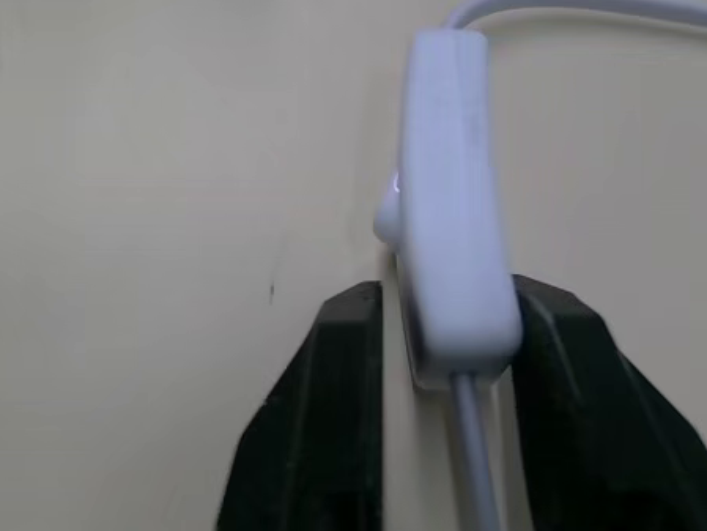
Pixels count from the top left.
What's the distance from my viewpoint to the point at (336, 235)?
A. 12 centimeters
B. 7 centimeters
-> A
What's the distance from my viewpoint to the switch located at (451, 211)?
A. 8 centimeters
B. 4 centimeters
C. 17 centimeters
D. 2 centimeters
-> A
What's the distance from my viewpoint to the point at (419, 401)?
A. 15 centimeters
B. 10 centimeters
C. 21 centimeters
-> B
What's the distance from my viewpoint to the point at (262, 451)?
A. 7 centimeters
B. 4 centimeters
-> A
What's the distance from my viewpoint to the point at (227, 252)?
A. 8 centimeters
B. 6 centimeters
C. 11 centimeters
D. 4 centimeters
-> C
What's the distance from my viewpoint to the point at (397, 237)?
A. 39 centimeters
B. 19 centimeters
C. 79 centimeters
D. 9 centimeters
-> D
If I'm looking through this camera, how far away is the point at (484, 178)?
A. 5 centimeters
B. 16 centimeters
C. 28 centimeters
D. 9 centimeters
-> D
